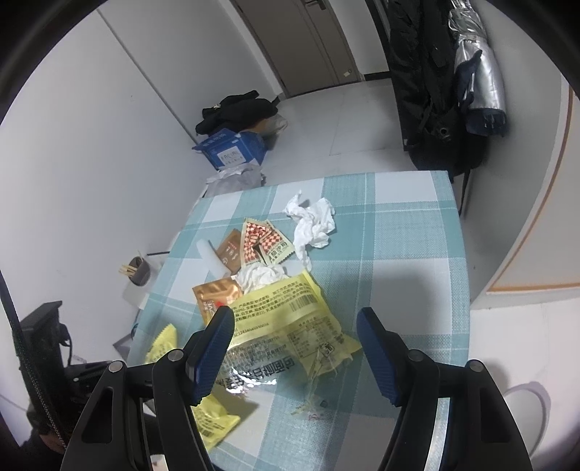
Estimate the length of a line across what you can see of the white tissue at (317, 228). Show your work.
Actual size ≈ 4.5 cm
Endpoints: (293, 235), (335, 224)
Size in the image = √((335 - 293)² + (235 - 224)²) = 43 px
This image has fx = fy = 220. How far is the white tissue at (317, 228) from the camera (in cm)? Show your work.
Depth = focal length · actual size / size in the image = 220 · 4.5 / 43 = 23.0 cm
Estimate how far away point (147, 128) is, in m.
0.848
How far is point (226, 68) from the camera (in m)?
1.317
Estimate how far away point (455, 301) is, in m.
0.151
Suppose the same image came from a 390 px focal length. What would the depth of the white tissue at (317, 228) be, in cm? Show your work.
Depth = focal length · actual size / size in the image = 390 · 4.5 / 43 = 40.8 cm
